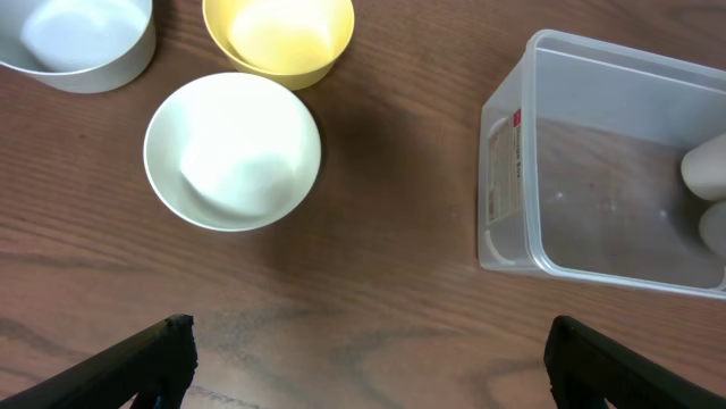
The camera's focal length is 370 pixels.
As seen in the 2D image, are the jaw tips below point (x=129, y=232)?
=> Yes.
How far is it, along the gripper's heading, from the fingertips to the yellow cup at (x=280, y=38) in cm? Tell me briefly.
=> Looks like 30.1 centimetres.
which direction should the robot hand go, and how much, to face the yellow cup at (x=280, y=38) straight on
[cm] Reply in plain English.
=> 7.8 centimetres to the left and 6.2 centimetres up, then it's aligned.
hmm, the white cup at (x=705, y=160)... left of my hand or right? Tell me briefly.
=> Pretty sure it's right.
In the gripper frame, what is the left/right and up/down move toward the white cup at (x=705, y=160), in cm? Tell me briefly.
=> You'd move 33.0 centimetres to the right and 4.5 centimetres down.
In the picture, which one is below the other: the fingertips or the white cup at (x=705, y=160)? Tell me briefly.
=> The fingertips appear below the white cup at (x=705, y=160) in the picture.
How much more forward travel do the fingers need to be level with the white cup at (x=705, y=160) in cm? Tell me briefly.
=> Roughly 26.7 centimetres ahead of the tips.
